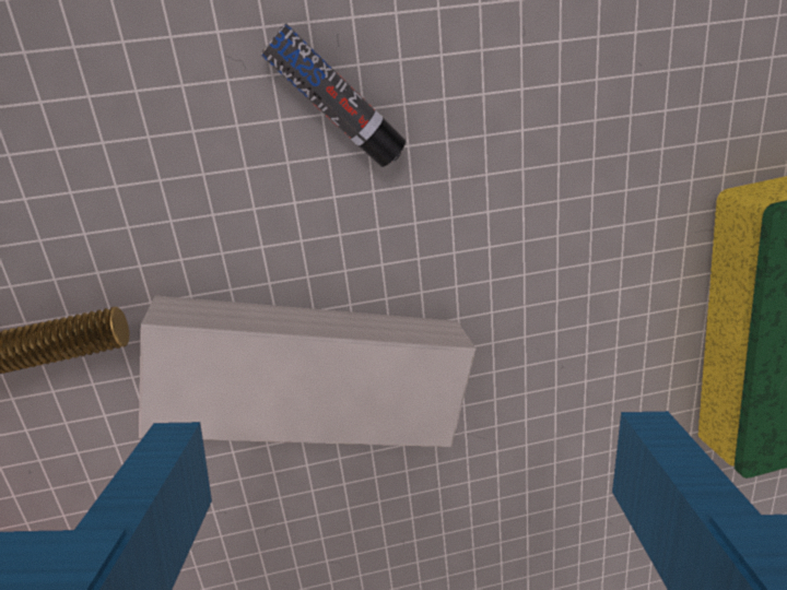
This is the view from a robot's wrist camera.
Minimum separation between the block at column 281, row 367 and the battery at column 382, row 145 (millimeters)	48
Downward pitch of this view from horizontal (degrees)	65
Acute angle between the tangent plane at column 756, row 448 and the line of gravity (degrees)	90
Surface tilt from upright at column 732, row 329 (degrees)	0
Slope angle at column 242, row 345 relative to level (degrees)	0
